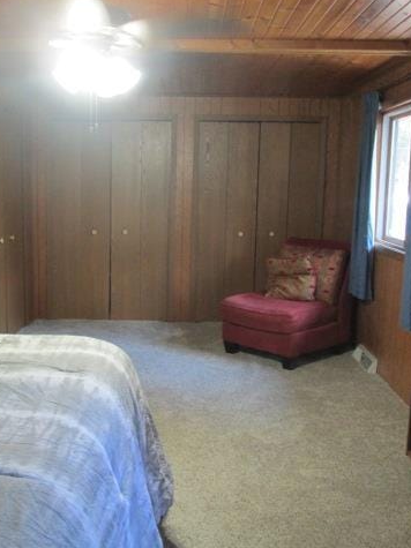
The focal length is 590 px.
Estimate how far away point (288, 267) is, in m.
4.762
